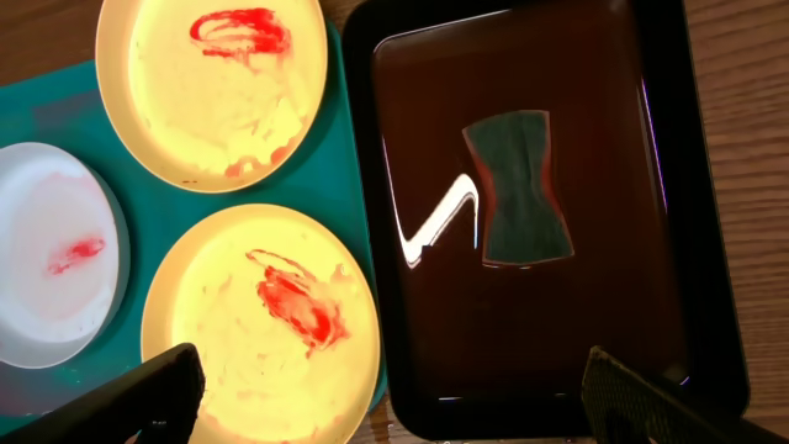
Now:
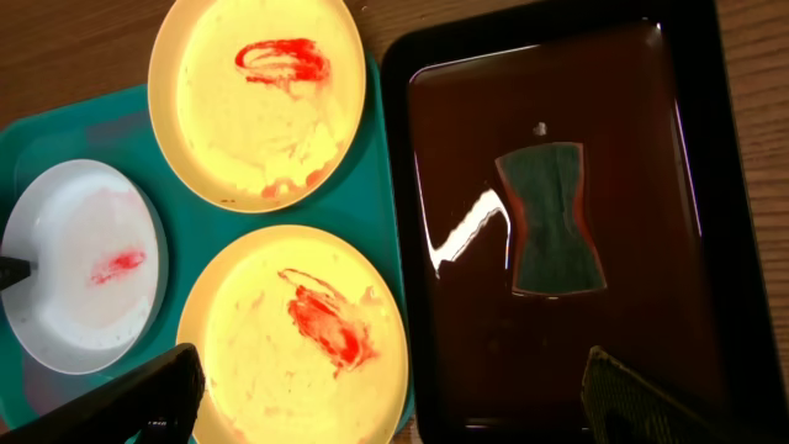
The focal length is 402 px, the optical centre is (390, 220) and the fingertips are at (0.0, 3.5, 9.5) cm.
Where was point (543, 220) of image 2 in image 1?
[511, 190]
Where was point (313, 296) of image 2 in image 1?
[283, 276]
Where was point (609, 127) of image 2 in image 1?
[576, 95]
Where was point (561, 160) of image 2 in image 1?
[527, 128]
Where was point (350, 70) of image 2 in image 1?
[312, 41]
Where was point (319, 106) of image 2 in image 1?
[281, 80]
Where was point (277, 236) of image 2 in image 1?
[243, 216]
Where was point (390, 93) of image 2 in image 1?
[353, 63]
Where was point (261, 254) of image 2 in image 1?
[228, 236]
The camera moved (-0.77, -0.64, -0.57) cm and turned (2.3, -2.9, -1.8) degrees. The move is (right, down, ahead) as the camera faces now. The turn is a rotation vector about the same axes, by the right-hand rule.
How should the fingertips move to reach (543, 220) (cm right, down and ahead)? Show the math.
Same point in image 1: (511, 190)
Lens distortion: small
Corrected for the turn = (511, 190) rotated by (-2.3, 2.9, 1.8) degrees = (534, 210)
Parallax in y = 210 - 220 = -10 px
Pixels from centre = 210 - 220 = -10 px
Depth = (focal length · move down - pixels from centre · move ahead) / parallax = (402 · (-0.64) - (-10) · (-0.57)) / (-10) = (-257.28 - 5.7) / (-10) = -262.98 / (-10) = 26.3 cm
Right of the camera = (x - centre x) · depth / focal length = (543 - 390) · 26.3 / 402 = 10.0 cm
Down from the camera = (y - centre y) · depth / focal length = (220 - 220) · 26.3 / 402 = 0.0 cm
Offset = (right, down, depth) - fingertips = (10.0, 0.0, 26.3) - (0.0, 3.5, 9.5) = (10.0, -3.5, 16.8) cm
Is that point where the fingertips would close? no
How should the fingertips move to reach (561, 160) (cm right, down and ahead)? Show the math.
Same point in image 1: (527, 128)
Lens distortion: small
Corrected for the turn = (527, 128) rotated by (-2.3, 2.9, 1.8) degrees = (552, 148)
Parallax in y = 148 - 160 = -12 px
Pixels from centre = 148 - 220 = -72 px
Depth = (focal length · move down - pixels from centre · move ahead) / parallax = (402 · (-0.64) - (-72) · (-0.57)) / (-12) = (-257.28 - 41.04) / (-12) = -298.32 / (-12) = 24.9 cm
Right of the camera = (x - centre x) · depth / focal length = (561 - 390) · 24.9 / 402 = 10.6 cm
Down from the camera = (y - centre y) · depth / focal length = (160 - 220) · 24.9 / 402 = -3.7 cm
Offset = (right, down, depth) - fingertips = (10.6, -3.7, 24.9) - (0.0, 3.5, 9.5) = (10.6, -7.2, 15.4) cm
Is that point where the fingertips would close? no
